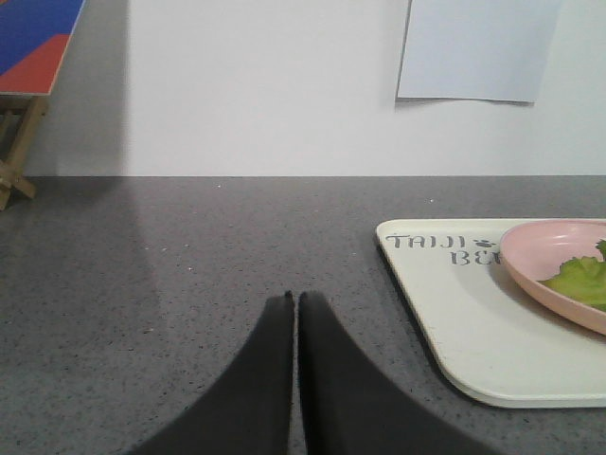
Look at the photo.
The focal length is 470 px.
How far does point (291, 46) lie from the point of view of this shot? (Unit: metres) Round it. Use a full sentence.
Measured from the camera, point (291, 46) is 0.65 m away.
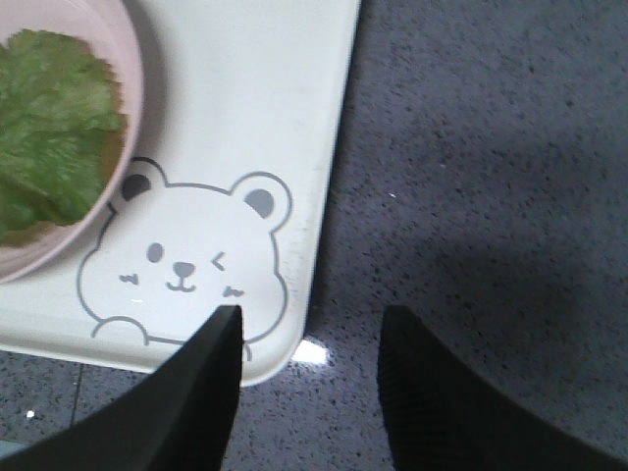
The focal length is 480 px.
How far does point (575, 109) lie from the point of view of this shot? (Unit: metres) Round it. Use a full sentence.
Measured from the camera, point (575, 109) is 0.24 m away.
